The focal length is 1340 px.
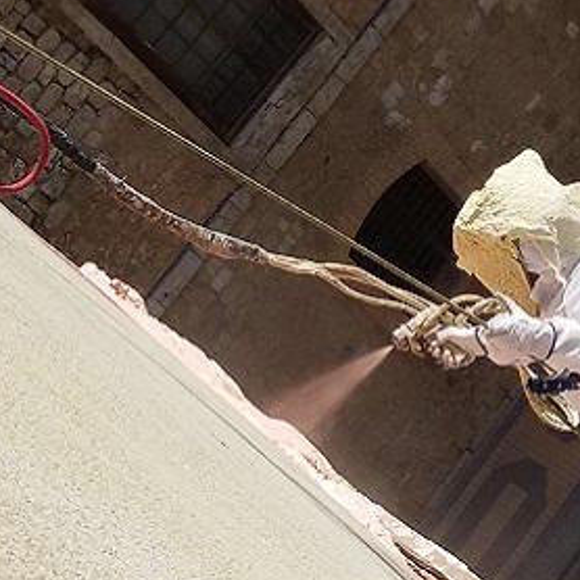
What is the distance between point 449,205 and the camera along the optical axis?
33.1ft

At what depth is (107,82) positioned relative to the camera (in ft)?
27.5

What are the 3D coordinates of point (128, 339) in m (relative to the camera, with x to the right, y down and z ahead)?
(-0.51, 0.16, 4.27)

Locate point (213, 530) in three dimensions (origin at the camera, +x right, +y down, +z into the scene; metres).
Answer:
(-0.12, 0.38, 2.10)

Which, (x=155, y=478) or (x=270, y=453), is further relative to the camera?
(x=270, y=453)

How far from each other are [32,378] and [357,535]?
2.39 meters

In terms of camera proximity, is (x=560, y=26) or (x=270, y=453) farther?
(x=560, y=26)

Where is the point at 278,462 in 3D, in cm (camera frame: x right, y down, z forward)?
(-4, 59, 454)

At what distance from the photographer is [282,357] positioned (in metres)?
9.23

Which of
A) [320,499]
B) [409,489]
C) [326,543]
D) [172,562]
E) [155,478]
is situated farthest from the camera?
[409,489]

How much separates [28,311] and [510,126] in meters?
7.69

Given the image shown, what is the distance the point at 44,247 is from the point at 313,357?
4.06 metres

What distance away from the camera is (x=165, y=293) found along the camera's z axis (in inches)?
343

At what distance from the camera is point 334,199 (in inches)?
369

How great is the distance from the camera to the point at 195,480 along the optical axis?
239 cm

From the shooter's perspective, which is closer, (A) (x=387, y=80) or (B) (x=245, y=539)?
(B) (x=245, y=539)

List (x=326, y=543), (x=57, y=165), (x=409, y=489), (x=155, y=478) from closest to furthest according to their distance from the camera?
1. (x=155, y=478)
2. (x=326, y=543)
3. (x=57, y=165)
4. (x=409, y=489)

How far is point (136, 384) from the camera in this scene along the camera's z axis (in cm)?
304

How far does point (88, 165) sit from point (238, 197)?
134 inches

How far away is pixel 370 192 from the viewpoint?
9.46 metres

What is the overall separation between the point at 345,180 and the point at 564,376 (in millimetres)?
4742

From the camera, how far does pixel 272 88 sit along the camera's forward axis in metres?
9.08

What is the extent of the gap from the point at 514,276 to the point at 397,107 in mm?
4837
